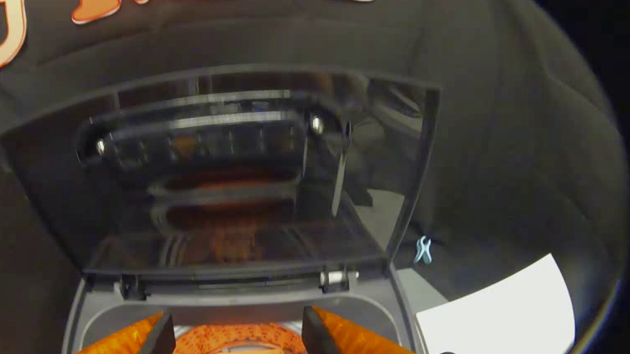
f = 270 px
(1) Is the spot at x=425, y=66 less than 40 centimeters out from the lens?
A) Yes B) No
Solution: B
(2) Is the spot at x=205, y=52 less than 27 centimeters out from the lens?
A) No B) Yes
Solution: A
(3) Is the spot at x=393, y=46 less than 130 centimeters out from the lens?
A) Yes B) No
Solution: A
